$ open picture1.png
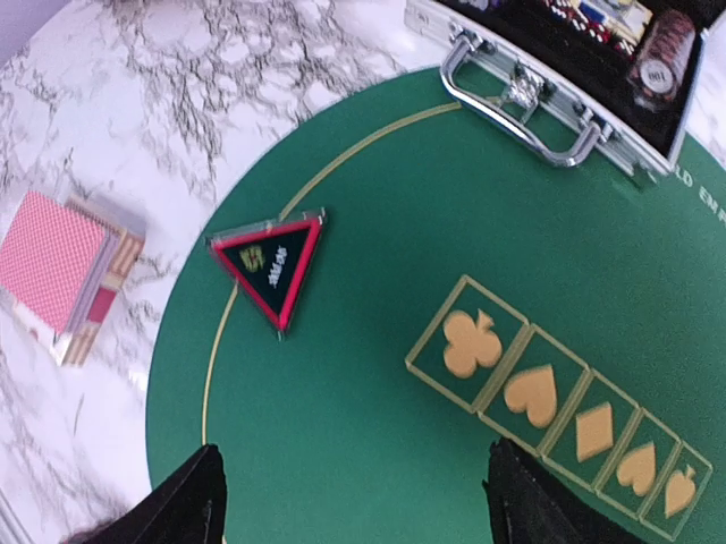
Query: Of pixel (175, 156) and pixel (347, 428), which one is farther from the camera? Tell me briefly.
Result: Probably pixel (175, 156).
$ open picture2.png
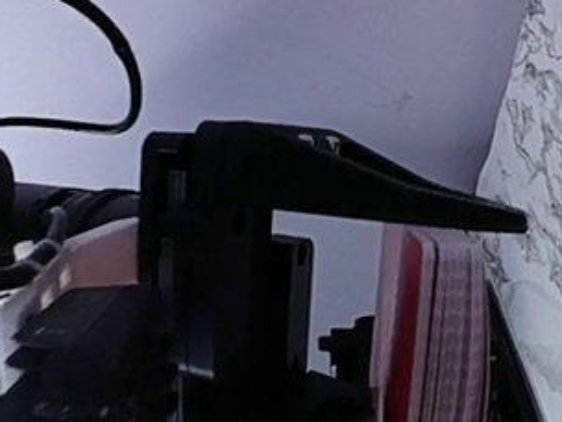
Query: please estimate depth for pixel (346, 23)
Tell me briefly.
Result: Close to 21.8 inches.
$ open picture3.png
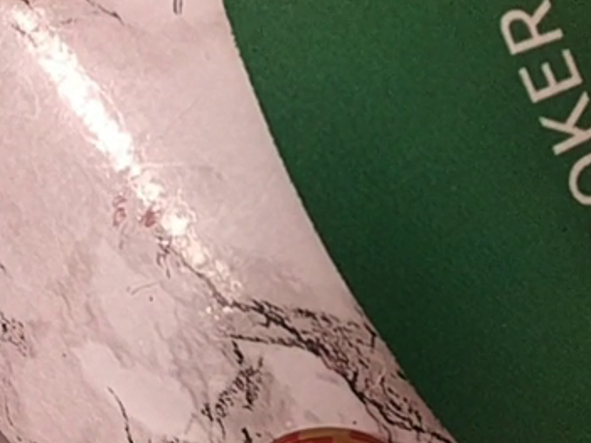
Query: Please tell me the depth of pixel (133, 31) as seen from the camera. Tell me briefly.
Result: About 3.9 inches.
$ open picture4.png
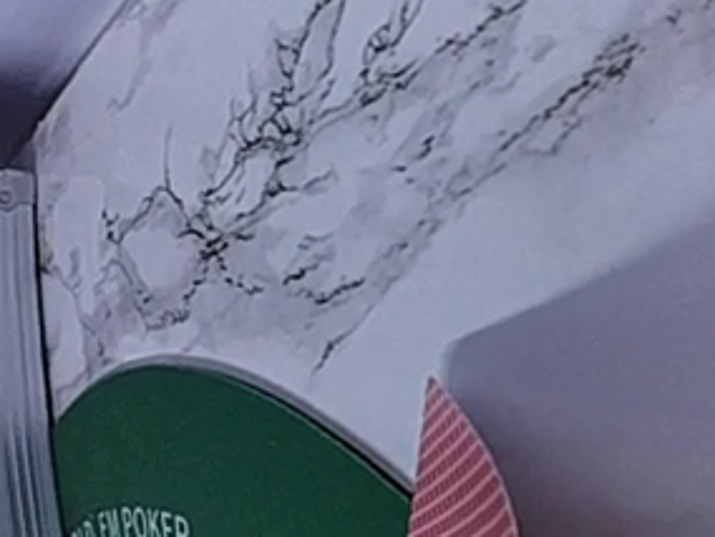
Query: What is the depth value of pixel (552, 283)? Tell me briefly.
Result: Somewhere near 5.4 inches.
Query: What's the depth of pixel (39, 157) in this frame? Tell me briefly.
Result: About 14.5 inches.
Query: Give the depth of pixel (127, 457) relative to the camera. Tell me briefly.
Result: About 10.5 inches from the camera.
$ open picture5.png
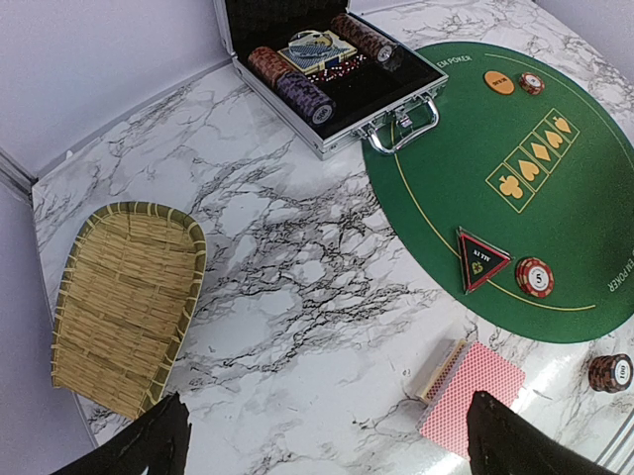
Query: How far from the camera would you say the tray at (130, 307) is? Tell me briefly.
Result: Close to 11.7 inches.
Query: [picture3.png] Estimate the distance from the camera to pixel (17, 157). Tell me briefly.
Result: Approximately 4.2 inches.
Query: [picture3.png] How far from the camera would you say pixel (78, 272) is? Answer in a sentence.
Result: Its depth is about 4.3 inches.
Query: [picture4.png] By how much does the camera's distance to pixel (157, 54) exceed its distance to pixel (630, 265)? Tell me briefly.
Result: 5.7 inches more distance.
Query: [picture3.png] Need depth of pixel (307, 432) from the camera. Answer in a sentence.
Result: I'd say 4.3 inches.
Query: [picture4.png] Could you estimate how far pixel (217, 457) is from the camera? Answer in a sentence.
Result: The depth is 8.6 inches.
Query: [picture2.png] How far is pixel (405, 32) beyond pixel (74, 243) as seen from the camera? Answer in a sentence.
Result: Pixel (405, 32) sits 15.8 inches further back.
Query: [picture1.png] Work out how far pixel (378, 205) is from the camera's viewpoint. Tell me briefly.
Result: Estimated at 8.3 inches.
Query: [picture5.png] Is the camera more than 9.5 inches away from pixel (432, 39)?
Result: Yes
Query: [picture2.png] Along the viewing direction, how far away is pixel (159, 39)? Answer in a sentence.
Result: That's 22.4 inches.
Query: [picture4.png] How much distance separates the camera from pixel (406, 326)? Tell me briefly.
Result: Approximately 6.5 inches.
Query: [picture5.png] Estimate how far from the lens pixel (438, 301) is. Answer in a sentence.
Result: The depth is 12.0 inches.
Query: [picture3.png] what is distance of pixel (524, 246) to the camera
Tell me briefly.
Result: About 3.8 inches from the camera.
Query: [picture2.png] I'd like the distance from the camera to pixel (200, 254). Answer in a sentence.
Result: Pixel (200, 254) sits about 6.6 inches away.
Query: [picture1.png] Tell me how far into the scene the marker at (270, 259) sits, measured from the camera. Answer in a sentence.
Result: It's 7.9 inches away.
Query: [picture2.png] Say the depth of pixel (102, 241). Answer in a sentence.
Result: It's 6.5 inches away.
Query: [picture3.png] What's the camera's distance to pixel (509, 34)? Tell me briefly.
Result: Depth: 3.6 inches.
